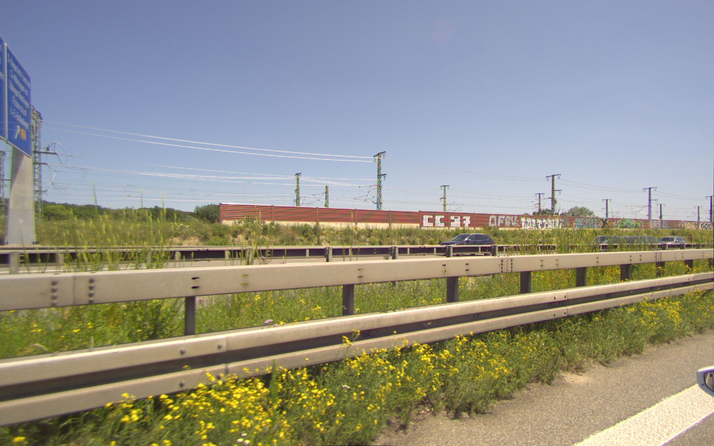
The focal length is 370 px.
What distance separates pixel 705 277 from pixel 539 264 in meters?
4.93

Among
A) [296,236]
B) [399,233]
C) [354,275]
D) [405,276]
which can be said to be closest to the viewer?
[354,275]

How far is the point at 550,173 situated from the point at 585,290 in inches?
3277

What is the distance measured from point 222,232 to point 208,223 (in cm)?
322

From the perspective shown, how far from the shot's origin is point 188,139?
41756mm

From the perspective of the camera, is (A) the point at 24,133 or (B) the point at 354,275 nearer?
(B) the point at 354,275

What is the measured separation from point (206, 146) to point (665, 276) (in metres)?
46.8

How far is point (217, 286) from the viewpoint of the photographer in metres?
2.58

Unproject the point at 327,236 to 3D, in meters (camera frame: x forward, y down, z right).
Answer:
(36.23, 1.09, -3.18)

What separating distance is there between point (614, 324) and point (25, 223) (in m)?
28.5

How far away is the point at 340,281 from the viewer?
3.14m

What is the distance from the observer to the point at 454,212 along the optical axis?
168 ft

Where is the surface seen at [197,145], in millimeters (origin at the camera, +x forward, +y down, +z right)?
(44393, -9294, -19634)

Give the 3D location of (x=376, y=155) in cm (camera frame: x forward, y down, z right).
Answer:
(5591, -1031, 253)

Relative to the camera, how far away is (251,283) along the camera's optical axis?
8.86ft

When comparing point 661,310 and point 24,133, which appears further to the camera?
point 24,133

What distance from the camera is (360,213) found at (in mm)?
43049

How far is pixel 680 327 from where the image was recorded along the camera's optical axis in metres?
5.26

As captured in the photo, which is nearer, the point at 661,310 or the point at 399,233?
the point at 661,310

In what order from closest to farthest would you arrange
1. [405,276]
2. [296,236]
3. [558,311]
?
[405,276] → [558,311] → [296,236]

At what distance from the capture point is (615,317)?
4.89 metres

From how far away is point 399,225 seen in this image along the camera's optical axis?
1728 inches

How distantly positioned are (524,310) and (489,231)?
50.0 metres
